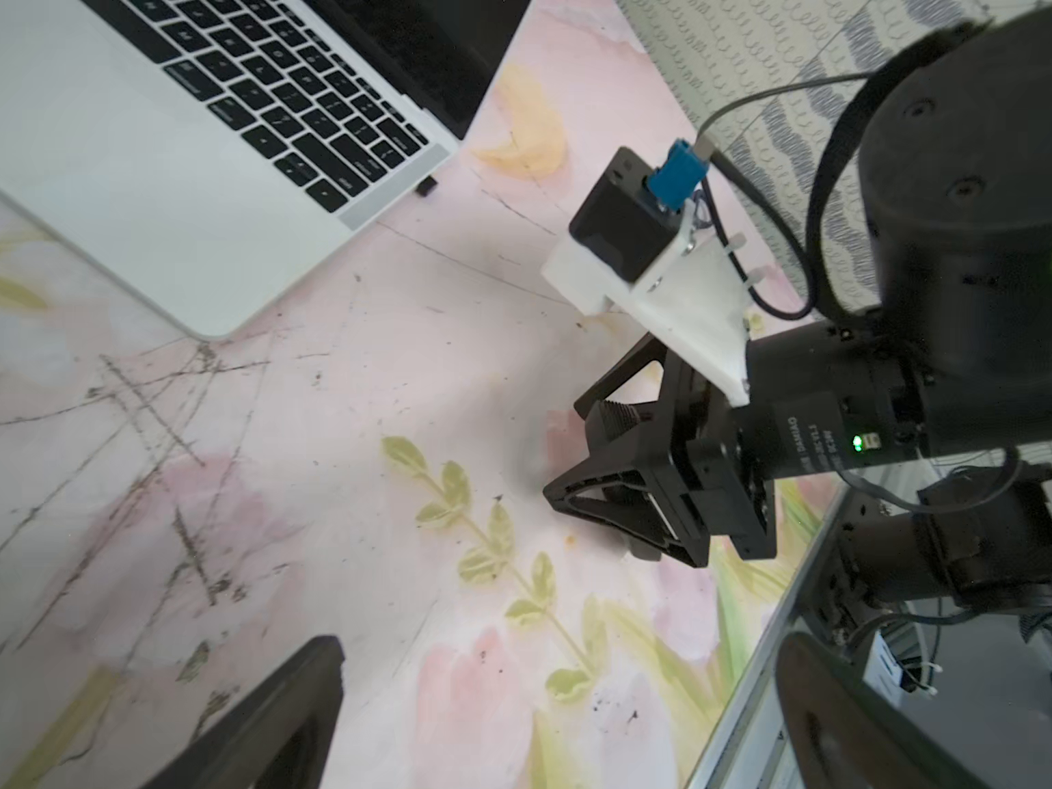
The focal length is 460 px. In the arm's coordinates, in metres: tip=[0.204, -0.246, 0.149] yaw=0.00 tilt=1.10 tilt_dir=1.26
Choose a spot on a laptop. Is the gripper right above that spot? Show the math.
Laptop: at (126, 179)
Going straight down, the gripper lands at: (394, 681)
Gap right in the picture ≈ -0.157 m
Gap up in the picture ≈ 0.183 m
Picture right, in the arm's axes = (cos(yaw), sin(yaw)) = (cos(0.00), sin(0.00)) = (1.000, 0.000)
Picture up, in the arm's axes = (-sin(yaw), cos(yaw)) = (0.000, 1.000)
Move = gap right × picture right + gap up × picture up = -0.157 × (1.000, 0.000) + 0.183 × (0.000, 1.000) = (-0.157, 0.183) m
Target = tip + move = (0.204, -0.246) + (-0.157, 0.183) = (0.047, -0.063) m
Distance to move = √((-0.157)² + 0.183²) = 0.241 m
Lined up (within 0.02 m)? 0.241 ≥ 0.02, so no
